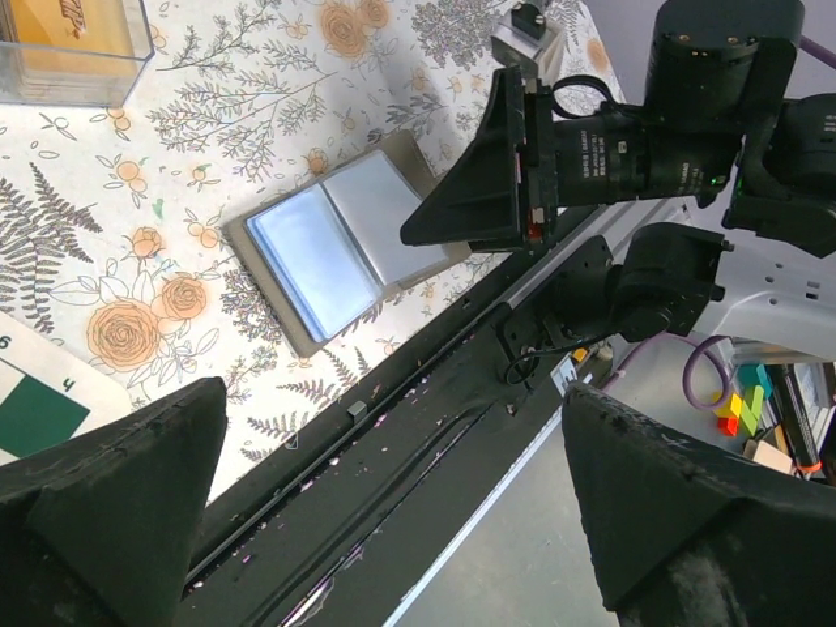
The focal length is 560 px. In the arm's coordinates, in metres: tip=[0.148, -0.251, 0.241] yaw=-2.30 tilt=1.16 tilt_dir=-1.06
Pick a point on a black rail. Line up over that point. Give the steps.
Black rail: at (417, 433)
Going straight down, the gripper lands at: (159, 404)
Gap right in the image ≈ 0.194 m
Gap up in the image ≈ -0.018 m
Image right, in the arm's axes = (cos(yaw), sin(yaw)) = (cos(-2.30), sin(-2.30)) = (-0.666, -0.746)
Image up, in the arm's axes = (-sin(yaw), cos(yaw)) = (0.746, -0.666)
Move = gap right × image right + gap up × image up = 0.194 × (-0.666, -0.746) + (-0.018) × (0.746, -0.666) = (-0.143, -0.133) m
Target = tip + move = (0.148, -0.251) + (-0.143, -0.133) = (0.005, -0.384) m
Length of the move = √((-0.143)² + (-0.133)²) = 0.195 m
Lined up before moving (within 0.02 m)? 0.195 ≥ 0.02, so no
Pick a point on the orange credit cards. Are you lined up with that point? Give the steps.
Orange credit cards: at (64, 32)
Going straight down, the gripper lands at: (159, 404)
Gap right in the image ≈ -0.072 m
Gap up in the image ≈ 0.189 m
Image right, in the arm's axes = (cos(yaw), sin(yaw)) = (cos(-2.30), sin(-2.30)) = (-0.666, -0.746)
Image up, in the arm's axes = (-sin(yaw), cos(yaw)) = (0.746, -0.666)
Move = gap right × image right + gap up × image up = -0.072 × (-0.666, -0.746) + 0.189 × (0.746, -0.666) = (0.189, -0.072) m
Target = tip + move = (0.148, -0.251) + (0.189, -0.072) = (0.337, -0.323) m
Length of the move = √(0.189² + (-0.072)²) = 0.202 m
Lined up (within 0.02 m)? 0.202 ≥ 0.02, so no
